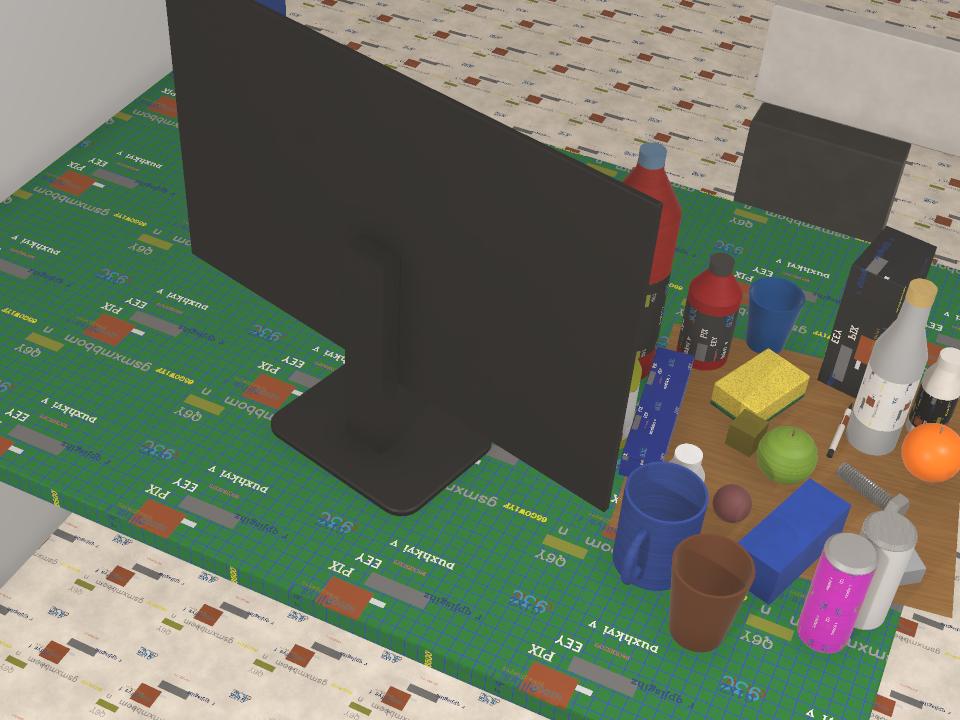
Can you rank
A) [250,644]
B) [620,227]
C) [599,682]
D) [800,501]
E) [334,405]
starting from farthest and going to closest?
[250,644]
[334,405]
[800,501]
[599,682]
[620,227]

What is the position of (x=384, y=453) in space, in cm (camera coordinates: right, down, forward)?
(-10.9, 10.6, 157.1)

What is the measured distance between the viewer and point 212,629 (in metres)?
2.176

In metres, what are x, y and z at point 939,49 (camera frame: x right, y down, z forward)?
(1.056, -0.713, 3.175)

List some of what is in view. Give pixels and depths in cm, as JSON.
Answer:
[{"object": "box", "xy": [872, 304], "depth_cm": 160.9}, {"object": "ball", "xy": [732, 503], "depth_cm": 150.7}]

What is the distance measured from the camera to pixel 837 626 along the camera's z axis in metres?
1.377

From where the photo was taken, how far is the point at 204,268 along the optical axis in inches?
71.42

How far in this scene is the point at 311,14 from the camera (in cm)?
365.1

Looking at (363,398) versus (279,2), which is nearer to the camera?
(363,398)

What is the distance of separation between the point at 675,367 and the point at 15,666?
3.724 feet

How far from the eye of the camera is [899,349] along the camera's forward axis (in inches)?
60.20

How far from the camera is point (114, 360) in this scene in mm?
1674

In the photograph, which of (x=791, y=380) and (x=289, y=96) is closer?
(x=289, y=96)

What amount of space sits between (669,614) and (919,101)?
2.218 meters

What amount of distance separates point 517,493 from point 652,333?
267 mm

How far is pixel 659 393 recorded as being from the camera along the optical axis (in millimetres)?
1635

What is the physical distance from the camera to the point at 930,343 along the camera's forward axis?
1.786 metres

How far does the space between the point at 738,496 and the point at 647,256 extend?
430 millimetres
